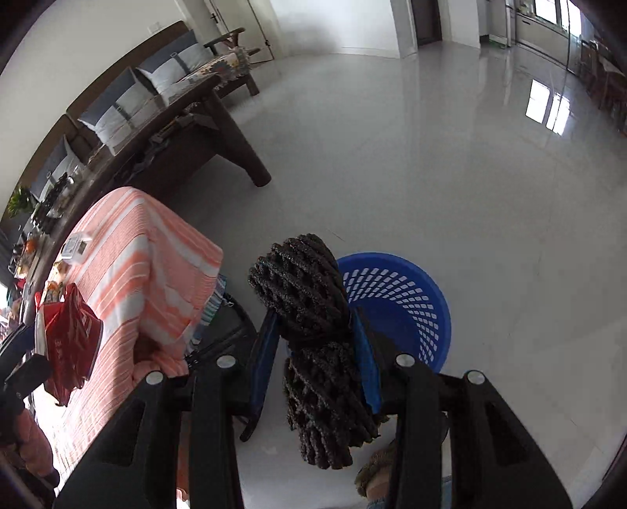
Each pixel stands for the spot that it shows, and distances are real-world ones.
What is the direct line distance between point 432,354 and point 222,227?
822 mm.
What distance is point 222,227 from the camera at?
883 mm.
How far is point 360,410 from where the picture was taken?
85 mm.
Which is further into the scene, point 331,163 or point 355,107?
Point 355,107.
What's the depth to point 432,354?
332 mm.
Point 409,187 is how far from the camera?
747 mm.
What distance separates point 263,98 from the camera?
1454 mm.
